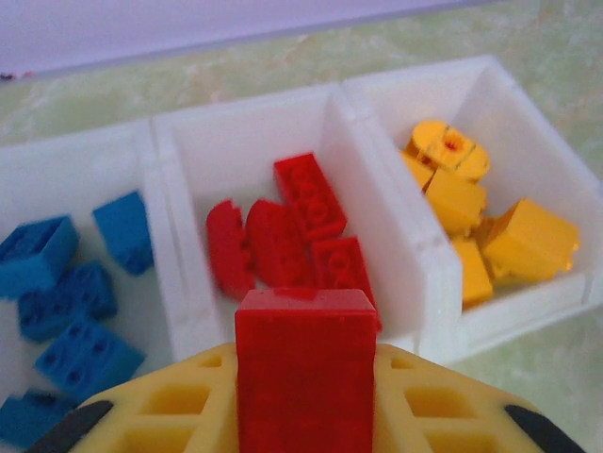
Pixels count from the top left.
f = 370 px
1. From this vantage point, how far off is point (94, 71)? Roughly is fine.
Its depth is about 34 cm.
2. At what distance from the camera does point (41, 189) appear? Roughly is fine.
It's about 22 cm away.
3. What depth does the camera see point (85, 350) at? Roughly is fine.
Close to 19 cm.
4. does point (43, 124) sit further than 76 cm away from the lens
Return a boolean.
False
